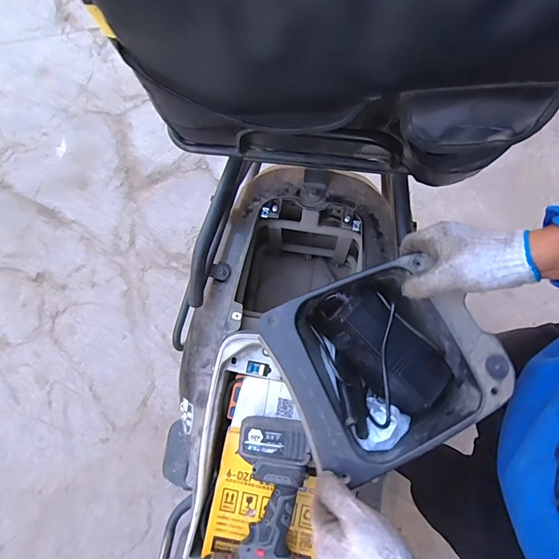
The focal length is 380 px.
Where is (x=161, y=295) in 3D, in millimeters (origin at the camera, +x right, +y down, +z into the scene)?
(-422, 56, 1355)

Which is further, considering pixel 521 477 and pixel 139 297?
pixel 139 297

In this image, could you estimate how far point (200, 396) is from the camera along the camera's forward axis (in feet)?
2.126

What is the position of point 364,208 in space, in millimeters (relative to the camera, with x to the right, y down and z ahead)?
(150, -124, 668)

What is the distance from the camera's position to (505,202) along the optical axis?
1371 millimetres

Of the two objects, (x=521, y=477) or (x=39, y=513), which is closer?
(x=521, y=477)

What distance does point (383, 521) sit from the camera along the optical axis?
0.375m

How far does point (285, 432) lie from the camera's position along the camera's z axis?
56.7 cm

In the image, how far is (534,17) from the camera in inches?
11.52

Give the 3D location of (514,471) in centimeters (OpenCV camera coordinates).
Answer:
(25.0, 20.3, 40.3)

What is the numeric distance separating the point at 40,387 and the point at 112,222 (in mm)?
627

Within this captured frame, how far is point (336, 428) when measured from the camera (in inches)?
16.96

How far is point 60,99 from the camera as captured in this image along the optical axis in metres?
1.558

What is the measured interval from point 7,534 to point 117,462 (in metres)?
0.374

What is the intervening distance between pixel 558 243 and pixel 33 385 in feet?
4.908

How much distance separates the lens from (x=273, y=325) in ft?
1.552

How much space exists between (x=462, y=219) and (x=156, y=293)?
1.145 m

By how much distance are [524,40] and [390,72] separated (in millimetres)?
107

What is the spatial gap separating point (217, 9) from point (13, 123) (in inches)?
63.78

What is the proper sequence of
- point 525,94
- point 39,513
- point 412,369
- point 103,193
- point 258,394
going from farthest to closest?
point 103,193
point 39,513
point 258,394
point 412,369
point 525,94

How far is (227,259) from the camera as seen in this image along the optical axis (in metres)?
0.683

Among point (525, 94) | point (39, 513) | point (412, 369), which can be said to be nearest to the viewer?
point (525, 94)

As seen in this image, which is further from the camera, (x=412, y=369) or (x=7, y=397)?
(x=7, y=397)
